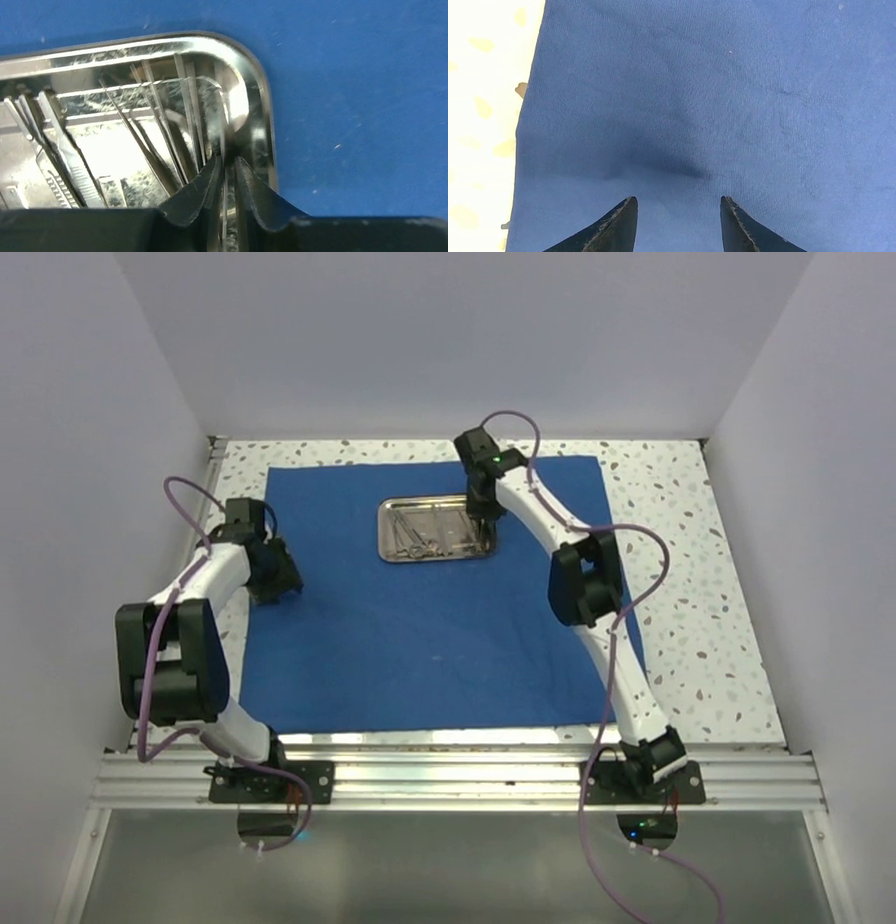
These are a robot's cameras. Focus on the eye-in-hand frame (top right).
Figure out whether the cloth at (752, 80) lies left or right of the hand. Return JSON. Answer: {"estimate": "right"}
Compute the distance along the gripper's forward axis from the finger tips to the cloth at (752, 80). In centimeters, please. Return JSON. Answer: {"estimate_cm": 5.7}
